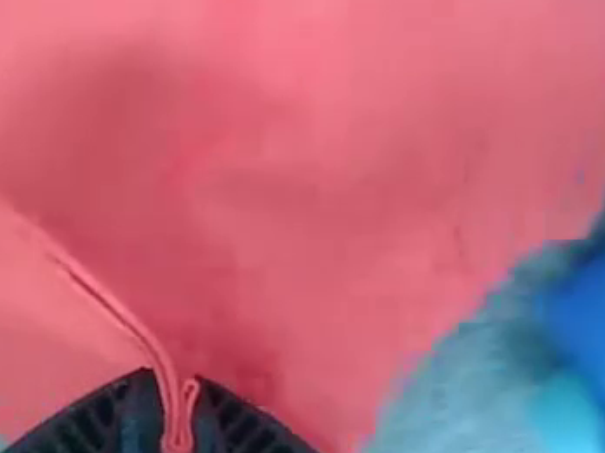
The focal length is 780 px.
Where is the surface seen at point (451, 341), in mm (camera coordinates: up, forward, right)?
(-31, 218, 40)

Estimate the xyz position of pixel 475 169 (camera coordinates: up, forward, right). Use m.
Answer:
(0.013, 0.182, 0.038)

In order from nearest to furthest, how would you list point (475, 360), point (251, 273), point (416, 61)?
1. point (416, 61)
2. point (251, 273)
3. point (475, 360)

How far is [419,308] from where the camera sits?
19.7 cm

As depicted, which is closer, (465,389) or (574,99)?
(574,99)

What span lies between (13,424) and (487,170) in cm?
14.1

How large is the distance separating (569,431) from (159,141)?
0.123 m

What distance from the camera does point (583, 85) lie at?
0.175 m

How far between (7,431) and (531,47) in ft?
0.540

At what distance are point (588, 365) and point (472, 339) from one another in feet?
0.160

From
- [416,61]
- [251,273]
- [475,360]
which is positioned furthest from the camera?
[475,360]

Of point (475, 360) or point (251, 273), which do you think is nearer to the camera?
point (251, 273)

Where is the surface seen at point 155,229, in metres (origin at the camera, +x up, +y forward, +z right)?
(-0.001, 0.189, -0.036)

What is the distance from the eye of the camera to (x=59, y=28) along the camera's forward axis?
0.551 feet

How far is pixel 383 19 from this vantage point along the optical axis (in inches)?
6.63

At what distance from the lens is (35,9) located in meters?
0.166

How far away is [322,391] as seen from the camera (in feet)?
0.665

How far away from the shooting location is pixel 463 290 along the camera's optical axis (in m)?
0.197

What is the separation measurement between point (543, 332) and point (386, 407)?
47mm

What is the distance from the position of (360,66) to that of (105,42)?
2.19 inches

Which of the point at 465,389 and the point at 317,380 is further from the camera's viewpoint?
the point at 465,389

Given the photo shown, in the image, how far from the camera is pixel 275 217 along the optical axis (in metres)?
0.187

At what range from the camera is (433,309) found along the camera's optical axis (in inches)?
7.80
